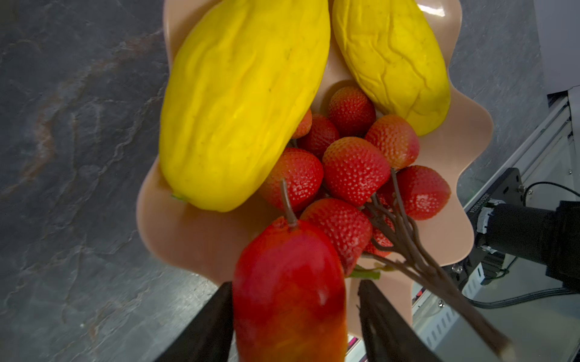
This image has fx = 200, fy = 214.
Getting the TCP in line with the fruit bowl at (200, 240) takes 46 millimeters to the left and 15 millimeters up.
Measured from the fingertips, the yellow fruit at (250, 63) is 93 millimeters away.
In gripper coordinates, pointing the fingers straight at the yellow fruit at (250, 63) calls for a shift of 14 millimeters to the left and 89 millimeters up.
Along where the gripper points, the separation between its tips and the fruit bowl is 18 millimeters.
